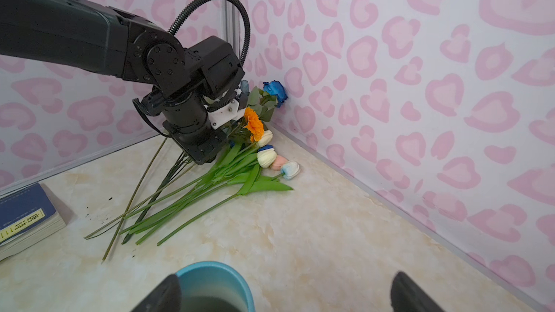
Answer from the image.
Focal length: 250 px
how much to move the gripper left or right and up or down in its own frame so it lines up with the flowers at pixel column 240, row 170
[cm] It's 9.2 centimetres left and 19.4 centimetres down.
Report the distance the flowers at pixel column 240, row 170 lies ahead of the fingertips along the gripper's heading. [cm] 39.4 centimetres in the pointing direction.
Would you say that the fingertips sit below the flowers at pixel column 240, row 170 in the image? Yes.
